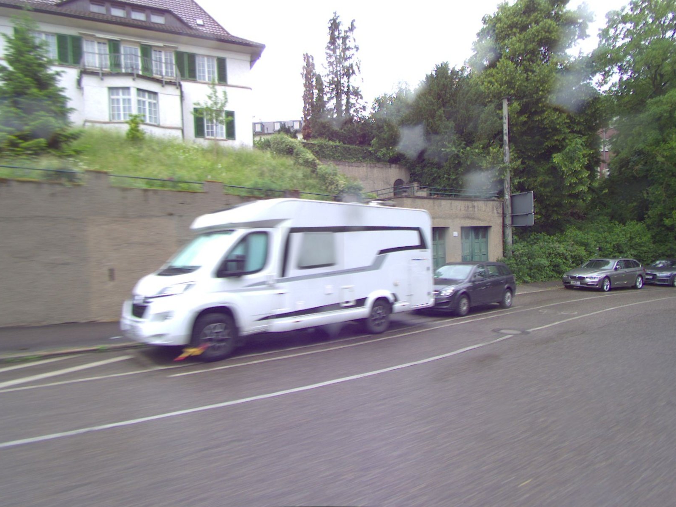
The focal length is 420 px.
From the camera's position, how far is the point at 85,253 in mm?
9535

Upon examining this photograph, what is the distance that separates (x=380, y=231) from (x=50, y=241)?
739cm

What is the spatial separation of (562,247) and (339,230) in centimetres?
1965

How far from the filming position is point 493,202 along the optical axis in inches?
855

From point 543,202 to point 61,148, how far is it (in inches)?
993

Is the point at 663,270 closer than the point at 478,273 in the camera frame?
No

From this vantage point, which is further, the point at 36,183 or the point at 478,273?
the point at 478,273

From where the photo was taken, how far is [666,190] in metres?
27.3

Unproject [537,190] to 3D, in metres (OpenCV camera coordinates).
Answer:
(12.31, -3.71, 26.12)

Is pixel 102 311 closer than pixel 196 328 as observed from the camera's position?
No

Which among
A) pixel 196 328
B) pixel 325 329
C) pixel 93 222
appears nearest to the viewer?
pixel 196 328

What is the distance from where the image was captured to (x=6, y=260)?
8715mm

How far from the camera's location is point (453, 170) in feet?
80.5

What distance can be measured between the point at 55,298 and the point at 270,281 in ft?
18.1

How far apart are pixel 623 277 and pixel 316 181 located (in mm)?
15254

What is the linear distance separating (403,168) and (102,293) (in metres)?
21.7

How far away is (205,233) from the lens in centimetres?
757

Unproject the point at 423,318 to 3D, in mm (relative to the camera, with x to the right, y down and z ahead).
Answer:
(2201, 1607, 10736)

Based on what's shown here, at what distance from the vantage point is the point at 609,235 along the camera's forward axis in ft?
83.1

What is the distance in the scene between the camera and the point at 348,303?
27.4ft

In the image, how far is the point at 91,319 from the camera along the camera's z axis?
9465 mm

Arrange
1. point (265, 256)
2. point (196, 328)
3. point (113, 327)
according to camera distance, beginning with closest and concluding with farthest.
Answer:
point (196, 328) < point (265, 256) < point (113, 327)

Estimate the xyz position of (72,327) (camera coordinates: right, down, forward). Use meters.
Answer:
(-5.80, 1.56, 8.91)
